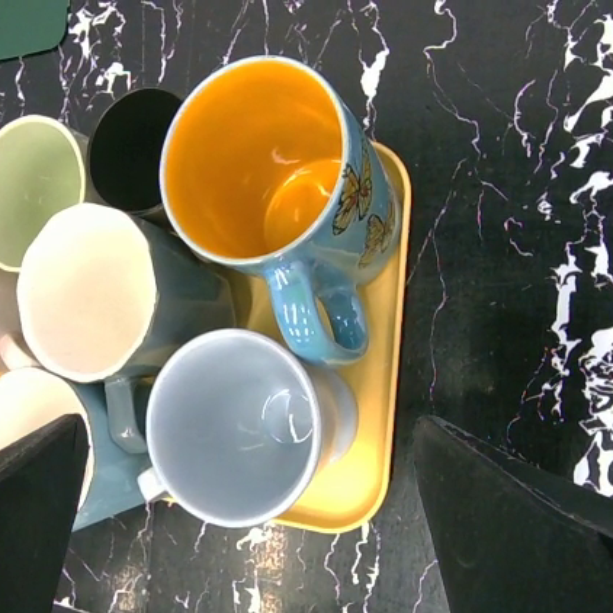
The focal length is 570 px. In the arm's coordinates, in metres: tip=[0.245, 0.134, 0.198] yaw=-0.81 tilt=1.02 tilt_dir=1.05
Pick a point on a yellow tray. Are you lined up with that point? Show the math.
Yellow tray: pixel (346, 493)
Spot straight below the gripper: (389, 415)
Gap right in the picture ≈ -0.028 m
Gap up in the picture ≈ -0.044 m
Picture right, in the arm's axes = (cos(yaw), sin(yaw)) = (cos(-0.81), sin(-0.81)) = (0.689, -0.724)
Picture up, in the arm's axes = (-sin(yaw), cos(yaw)) = (0.724, 0.689)
Move = gap right × picture right + gap up × picture up = -0.028 × (0.689, -0.724) + (-0.044) × (0.724, 0.689) = (-0.051, -0.010) m
New position = tip + move = (0.245, 0.134) + (-0.051, -0.010) = (0.194, 0.124) m
Distance to move = √((-0.051)² + (-0.010)²) = 0.052 m
Lined up (within 0.02 m)? 0.052 ≥ 0.02, so no
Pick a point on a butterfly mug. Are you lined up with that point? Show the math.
Butterfly mug: pixel (279, 195)
Spot straight below the gripper: (389, 415)
Gap right in the picture ≈ -0.059 m
Gap up in the picture ≈ 0.129 m
Picture right, in the arm's axes = (cos(yaw), sin(yaw)) = (cos(-0.81), sin(-0.81)) = (0.689, -0.724)
Picture up, in the arm's axes = (-sin(yaw), cos(yaw)) = (0.724, 0.689)
Move = gap right × picture right + gap up × picture up = -0.059 × (0.689, -0.724) + 0.129 × (0.724, 0.689) = (0.053, 0.132) m
New position = tip + move = (0.245, 0.134) + (0.053, 0.132) = (0.298, 0.266) m
Distance to move = √(0.053² + 0.132²) = 0.142 m
Lined up (within 0.02 m)? 0.142 ≥ 0.02, so no
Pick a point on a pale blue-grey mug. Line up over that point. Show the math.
Pale blue-grey mug: pixel (26, 398)
Spot straight below the gripper: (389, 415)
Gap right in the picture ≈ -0.157 m
Gap up in the picture ≈ 0.011 m
Picture right, in the arm's axes = (cos(yaw), sin(yaw)) = (cos(-0.81), sin(-0.81)) = (0.689, -0.724)
Picture up, in the arm's axes = (-sin(yaw), cos(yaw)) = (0.724, 0.689)
Move = gap right × picture right + gap up × picture up = -0.157 × (0.689, -0.724) + 0.011 × (0.724, 0.689) = (-0.100, 0.121) m
New position = tip + move = (0.245, 0.134) + (-0.100, 0.121) = (0.145, 0.255) m
Distance to move = √((-0.100)² + 0.121²) = 0.157 m
Lined up before the move (within 0.02 m)? 0.157 ≥ 0.02, so no
